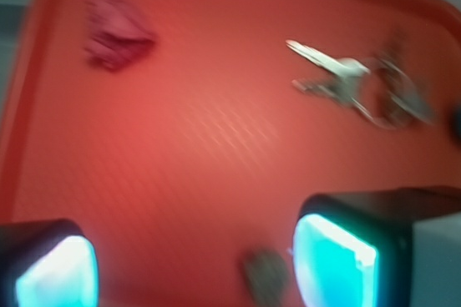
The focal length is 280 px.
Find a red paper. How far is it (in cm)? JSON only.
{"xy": [116, 32], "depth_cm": 20.9}
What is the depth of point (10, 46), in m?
0.226
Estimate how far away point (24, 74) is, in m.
0.209
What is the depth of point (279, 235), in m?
0.208
